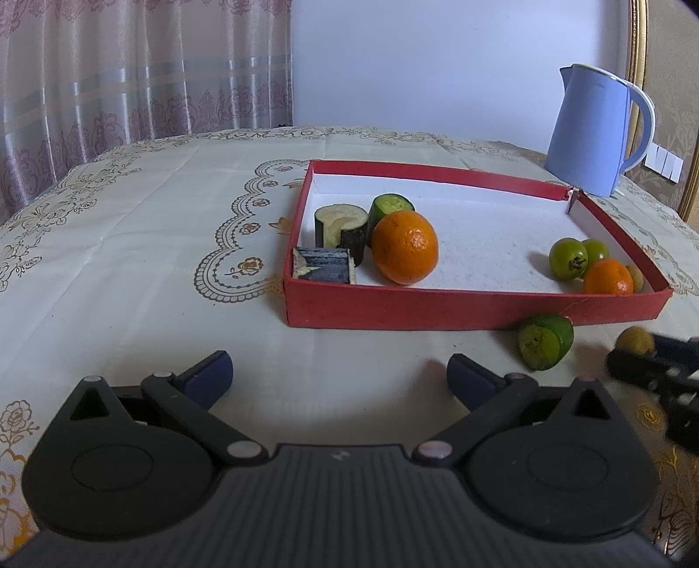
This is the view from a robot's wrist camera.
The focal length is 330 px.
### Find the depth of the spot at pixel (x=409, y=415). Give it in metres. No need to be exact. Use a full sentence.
Seen from the camera, the spot at pixel (x=409, y=415) lies at a depth of 0.13 m.

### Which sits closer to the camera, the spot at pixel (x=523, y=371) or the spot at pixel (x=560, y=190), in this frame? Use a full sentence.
Of the spot at pixel (x=523, y=371) and the spot at pixel (x=560, y=190), the shallower in depth is the spot at pixel (x=523, y=371).

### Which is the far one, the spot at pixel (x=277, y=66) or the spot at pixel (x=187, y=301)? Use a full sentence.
Between the spot at pixel (x=277, y=66) and the spot at pixel (x=187, y=301), the greater distance from the camera belongs to the spot at pixel (x=277, y=66).

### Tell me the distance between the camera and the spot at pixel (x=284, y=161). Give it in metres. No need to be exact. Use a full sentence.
The spot at pixel (x=284, y=161) appears at a camera distance of 0.41 m.

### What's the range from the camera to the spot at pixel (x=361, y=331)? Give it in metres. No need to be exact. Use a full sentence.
By my estimate, the spot at pixel (x=361, y=331) is 0.18 m from the camera.

